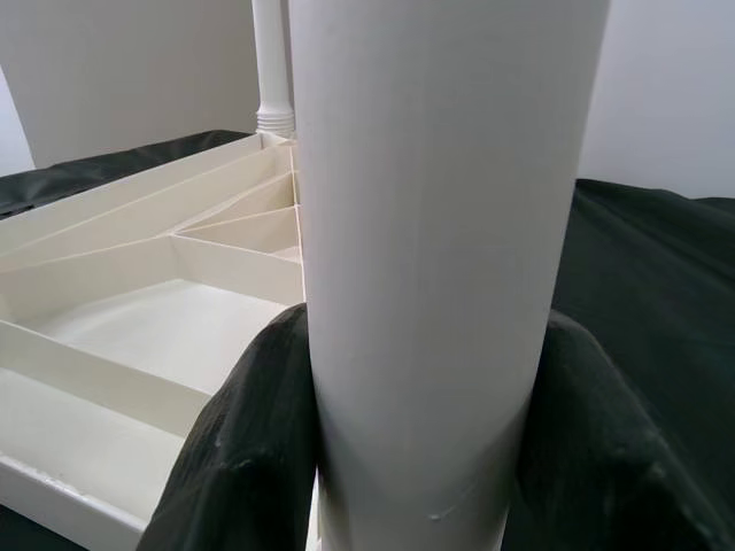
Query: Could you figure out which of point (5, 385) and the leg at pixel (442, 230) is farther away?
[A] the leg at pixel (442, 230)
[B] point (5, 385)
Result: B
Query: Can you tell me which is farther away, point (276, 324) or point (554, 145)?
[A] point (554, 145)
[B] point (276, 324)
Result: B
Query: Where along the depth axis is point (473, 361), counting from the camera?
[A] 111 mm
[B] 210 mm
[C] 58 mm
[D] 31 mm
Result: C
Query: If I'm looking through this camera, how far away is point (371, 315)?
[A] 27 mm
[B] 58 mm
[C] 6 mm
[D] 12 mm
Result: B
Query: Distance of point (597, 349) from the lens?
[A] 69 mm
[B] 131 mm
Result: A
Query: depth of point (347, 369)
[A] 16 mm
[B] 32 mm
[C] 61 mm
Result: C
Query: how far the leg at pixel (442, 230) from point (347, 369)
Roughly is fine.
Result: 23 mm
